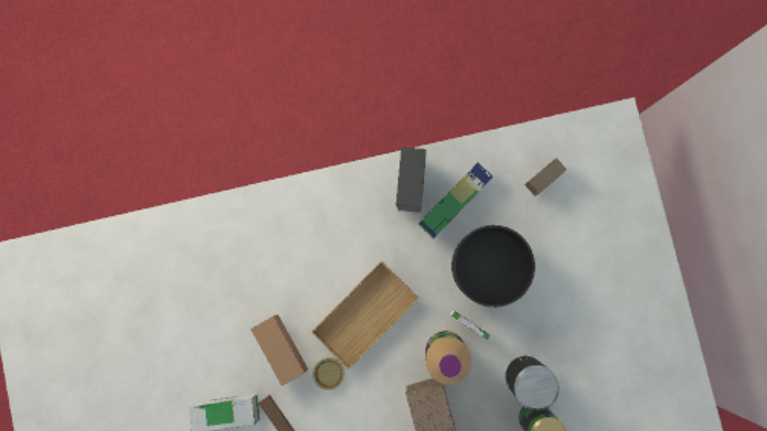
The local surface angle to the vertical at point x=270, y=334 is 89 degrees.
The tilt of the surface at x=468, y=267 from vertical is 90 degrees.
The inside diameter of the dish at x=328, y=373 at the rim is 4 cm.
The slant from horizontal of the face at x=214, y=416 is 0 degrees.
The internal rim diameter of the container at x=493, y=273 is 12 cm.
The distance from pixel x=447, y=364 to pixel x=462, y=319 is 15 cm.
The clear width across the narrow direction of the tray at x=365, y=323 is 8 cm.
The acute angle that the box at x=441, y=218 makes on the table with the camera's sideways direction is 46 degrees.
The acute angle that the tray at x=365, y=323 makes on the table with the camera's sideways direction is 45 degrees.
